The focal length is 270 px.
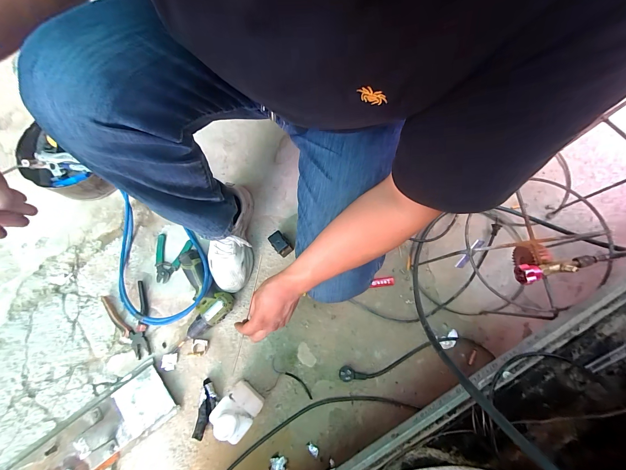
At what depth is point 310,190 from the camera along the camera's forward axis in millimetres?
483

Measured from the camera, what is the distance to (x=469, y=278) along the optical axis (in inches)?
26.75

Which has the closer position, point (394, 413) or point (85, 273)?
point (394, 413)

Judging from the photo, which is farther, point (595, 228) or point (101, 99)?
point (595, 228)

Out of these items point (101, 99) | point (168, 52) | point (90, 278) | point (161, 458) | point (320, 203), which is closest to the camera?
point (101, 99)

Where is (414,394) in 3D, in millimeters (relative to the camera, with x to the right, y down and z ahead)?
(240, 378, 639)

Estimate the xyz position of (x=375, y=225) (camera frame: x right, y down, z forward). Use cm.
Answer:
(8.5, -1.2, 36.6)

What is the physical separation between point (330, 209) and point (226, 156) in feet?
1.520

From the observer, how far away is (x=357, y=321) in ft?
2.222

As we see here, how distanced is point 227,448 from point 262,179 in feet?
2.245

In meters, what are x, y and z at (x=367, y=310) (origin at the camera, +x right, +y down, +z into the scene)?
(0.137, 0.190, 0.680)

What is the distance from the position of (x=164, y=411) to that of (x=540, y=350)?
2.509ft

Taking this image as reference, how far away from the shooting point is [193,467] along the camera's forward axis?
0.628 metres

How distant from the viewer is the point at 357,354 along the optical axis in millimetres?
663

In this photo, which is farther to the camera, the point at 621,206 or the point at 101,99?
the point at 621,206

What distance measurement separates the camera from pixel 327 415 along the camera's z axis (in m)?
0.639

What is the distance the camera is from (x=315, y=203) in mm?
477

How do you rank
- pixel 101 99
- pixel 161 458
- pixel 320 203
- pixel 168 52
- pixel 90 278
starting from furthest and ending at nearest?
pixel 90 278
pixel 161 458
pixel 320 203
pixel 168 52
pixel 101 99

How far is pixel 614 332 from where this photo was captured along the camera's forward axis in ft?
1.136

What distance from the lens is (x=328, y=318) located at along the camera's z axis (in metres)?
0.689

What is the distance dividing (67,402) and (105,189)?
0.535 meters

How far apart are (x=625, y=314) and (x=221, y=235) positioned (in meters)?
0.667

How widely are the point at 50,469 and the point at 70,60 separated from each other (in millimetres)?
863
